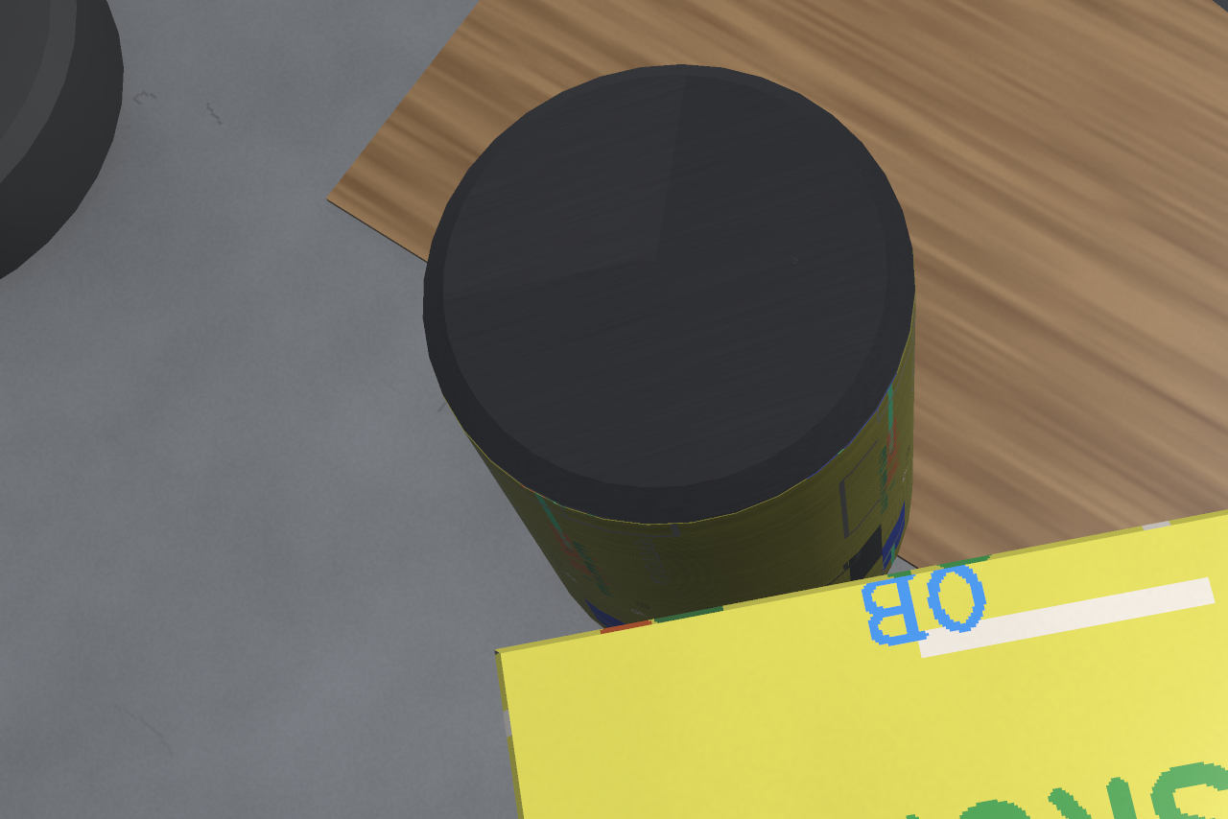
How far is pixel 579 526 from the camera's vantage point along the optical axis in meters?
0.296

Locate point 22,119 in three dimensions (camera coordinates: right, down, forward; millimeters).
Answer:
(-122, -60, 407)

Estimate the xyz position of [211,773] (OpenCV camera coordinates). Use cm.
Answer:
(-8.0, 7.2, 39.1)

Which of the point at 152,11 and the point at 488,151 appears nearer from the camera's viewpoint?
the point at 488,151

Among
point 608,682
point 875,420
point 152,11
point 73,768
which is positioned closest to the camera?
point 608,682

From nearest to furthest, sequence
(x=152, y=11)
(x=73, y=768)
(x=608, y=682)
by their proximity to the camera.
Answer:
(x=608, y=682) → (x=73, y=768) → (x=152, y=11)

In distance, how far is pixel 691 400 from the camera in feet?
0.933

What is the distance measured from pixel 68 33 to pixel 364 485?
114 millimetres

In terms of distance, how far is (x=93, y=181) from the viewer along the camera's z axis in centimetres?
43.5

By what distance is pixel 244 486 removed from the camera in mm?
411

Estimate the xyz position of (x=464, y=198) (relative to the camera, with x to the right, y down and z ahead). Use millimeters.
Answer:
(-23, -32, 301)

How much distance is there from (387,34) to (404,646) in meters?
0.140

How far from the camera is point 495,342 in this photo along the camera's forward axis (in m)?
0.292

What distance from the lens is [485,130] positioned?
429 millimetres

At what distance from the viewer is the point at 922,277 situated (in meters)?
0.404

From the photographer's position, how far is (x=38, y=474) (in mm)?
418

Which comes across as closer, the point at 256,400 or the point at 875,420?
the point at 875,420

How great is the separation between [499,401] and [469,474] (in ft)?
0.387

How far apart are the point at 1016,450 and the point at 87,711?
19.3 centimetres

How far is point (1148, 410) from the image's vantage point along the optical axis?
38.8cm

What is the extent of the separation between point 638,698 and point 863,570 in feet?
0.445

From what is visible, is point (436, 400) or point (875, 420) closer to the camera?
point (875, 420)

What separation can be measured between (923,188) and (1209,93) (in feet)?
0.203
